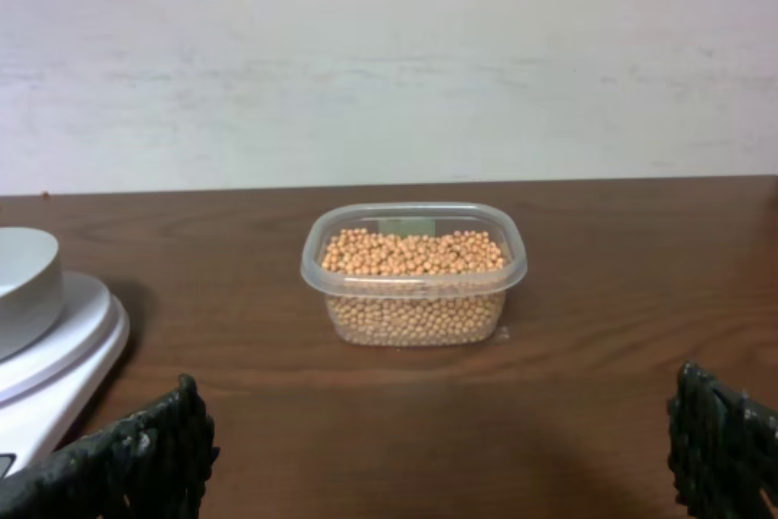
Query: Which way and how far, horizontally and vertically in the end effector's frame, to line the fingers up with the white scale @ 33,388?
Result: 25 centimetres to the left / 12 centimetres down
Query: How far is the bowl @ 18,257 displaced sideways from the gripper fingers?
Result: 30 centimetres to the left
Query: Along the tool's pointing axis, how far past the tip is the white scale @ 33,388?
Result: 15 centimetres
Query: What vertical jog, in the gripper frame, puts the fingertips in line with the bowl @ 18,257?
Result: 7 centimetres down
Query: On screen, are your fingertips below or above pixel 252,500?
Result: above
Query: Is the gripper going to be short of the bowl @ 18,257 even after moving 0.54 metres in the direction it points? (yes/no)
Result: no
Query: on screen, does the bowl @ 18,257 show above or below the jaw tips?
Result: above
